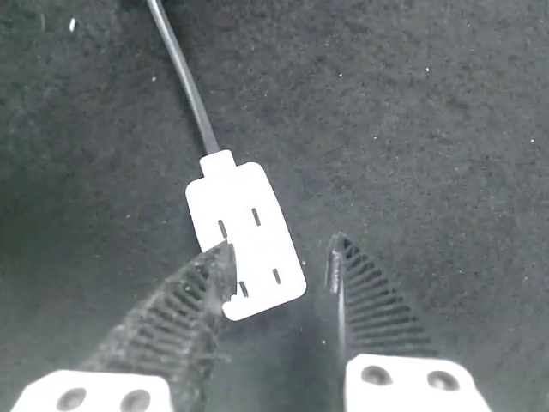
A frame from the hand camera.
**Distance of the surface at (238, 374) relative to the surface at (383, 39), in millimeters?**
145 mm

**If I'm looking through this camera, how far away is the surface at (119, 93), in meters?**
0.144 m

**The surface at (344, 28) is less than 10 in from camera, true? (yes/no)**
yes

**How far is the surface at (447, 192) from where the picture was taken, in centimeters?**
16.4 cm

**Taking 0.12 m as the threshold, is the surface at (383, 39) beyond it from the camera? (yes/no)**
yes

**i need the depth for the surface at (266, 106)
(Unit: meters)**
0.152 m

